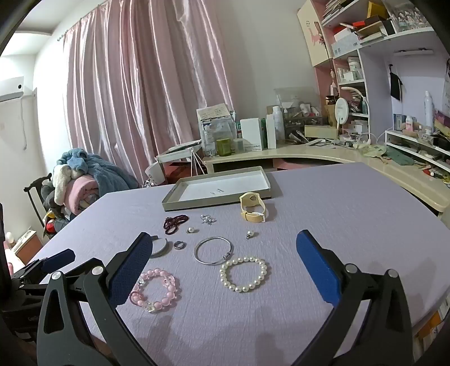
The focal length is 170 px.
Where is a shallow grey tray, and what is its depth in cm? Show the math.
Pixel: (224, 187)
Edge pixels: (165, 196), (268, 181)
Apparent span = sqrt((268 - 165)^2 + (196 - 181)^2) = 104 px
Physical span: about 32.0 cm
Depth = focal length * physical span / apparent span = 170 * 32.0 / 104 = 52.3 cm
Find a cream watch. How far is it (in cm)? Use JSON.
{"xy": [249, 200], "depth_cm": 39.8}
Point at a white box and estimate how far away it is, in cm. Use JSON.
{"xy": [250, 126], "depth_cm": 92.9}
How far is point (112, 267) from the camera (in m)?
0.06
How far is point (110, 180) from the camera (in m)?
1.05
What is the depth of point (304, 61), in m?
1.01
